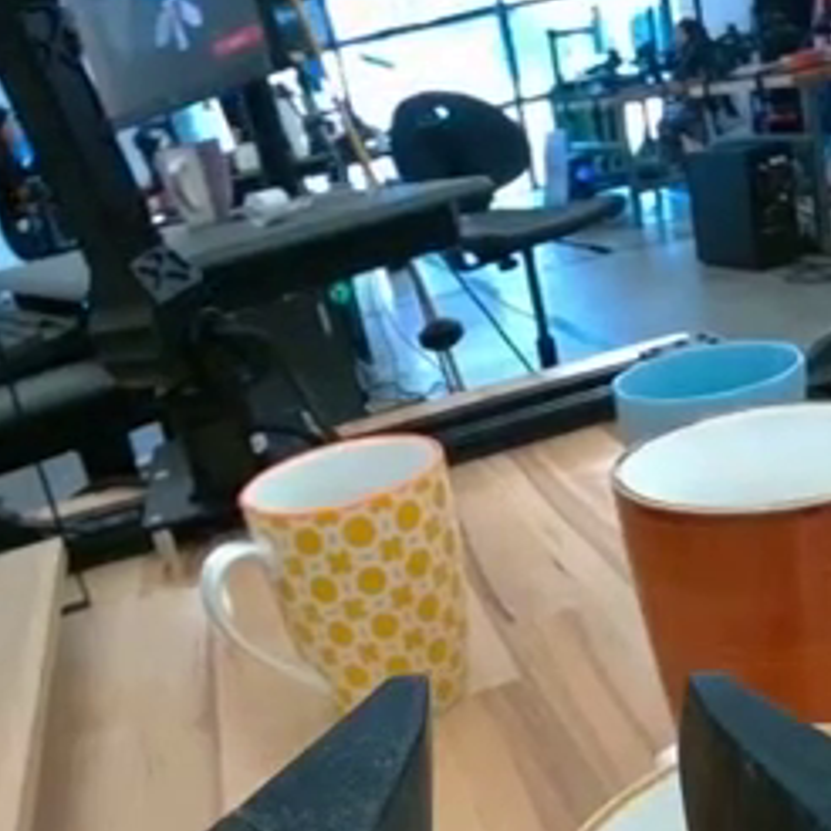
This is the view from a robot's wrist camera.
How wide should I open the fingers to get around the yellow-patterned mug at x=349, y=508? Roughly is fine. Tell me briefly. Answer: 103 mm
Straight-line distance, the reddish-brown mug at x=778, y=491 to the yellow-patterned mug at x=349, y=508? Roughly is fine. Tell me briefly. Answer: They're about 170 mm apart.
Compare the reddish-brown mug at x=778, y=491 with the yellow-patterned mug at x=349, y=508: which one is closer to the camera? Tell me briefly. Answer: The reddish-brown mug is in front.
